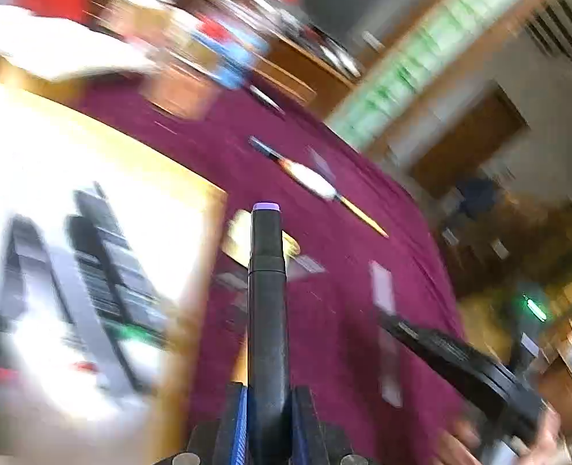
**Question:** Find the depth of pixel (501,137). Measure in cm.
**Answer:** The depth is 428.6 cm.

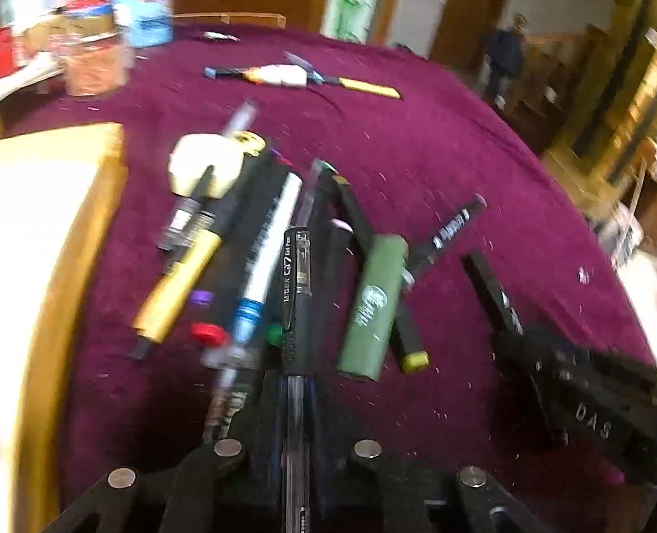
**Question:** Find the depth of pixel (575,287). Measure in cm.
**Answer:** The depth is 26.2 cm.

